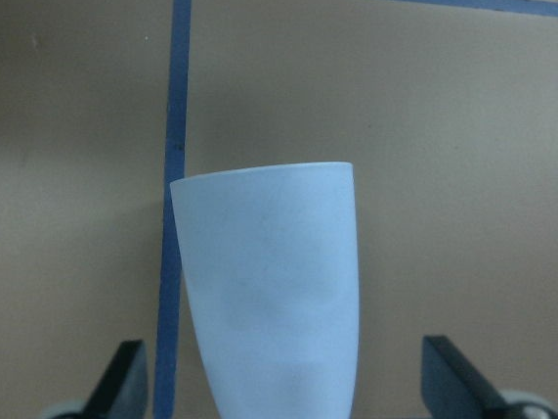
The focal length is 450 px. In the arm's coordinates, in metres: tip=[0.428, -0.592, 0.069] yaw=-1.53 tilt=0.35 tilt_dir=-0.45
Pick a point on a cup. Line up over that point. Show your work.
Cup: pixel (270, 292)
Spot straight below the gripper: (275, 345)
Error right in the image ≈ -0.002 m
Error up in the image ≈ 0.020 m
Image right, in the arm's axes = (cos(yaw), sin(yaw)) = (cos(-1.53), sin(-1.53)) = (0.041, -0.999)
Image up, in the arm's axes = (-sin(yaw), cos(yaw)) = (0.999, 0.041)
Move = error right × image right + error up × image up = -0.002 × (0.041, -0.999) + 0.020 × (0.999, 0.041) = (0.020, 0.003) m
Target = tip + move = (0.428, -0.592) + (0.020, 0.003) = (0.448, -0.589) m
Length of the move = √(0.020² + 0.003²) = 0.02022 m
Lined up before moving (within 0.02 m)? 0.02022 ≥ 0.02, so no
